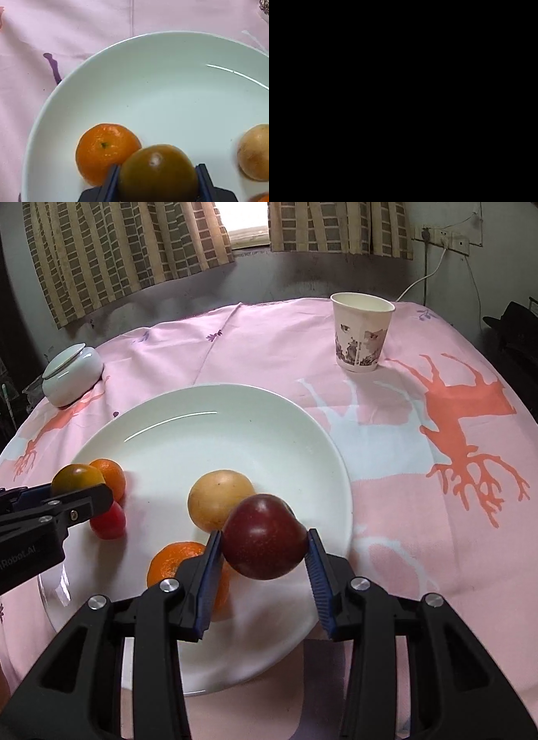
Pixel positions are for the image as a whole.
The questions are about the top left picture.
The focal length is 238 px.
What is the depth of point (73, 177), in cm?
15.8
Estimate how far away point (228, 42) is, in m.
0.219
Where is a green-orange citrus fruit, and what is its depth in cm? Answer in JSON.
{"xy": [157, 184], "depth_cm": 9.5}
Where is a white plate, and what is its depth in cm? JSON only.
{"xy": [195, 80], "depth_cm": 21.6}
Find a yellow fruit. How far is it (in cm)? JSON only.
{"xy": [265, 157], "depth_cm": 15.4}
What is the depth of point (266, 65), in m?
0.213
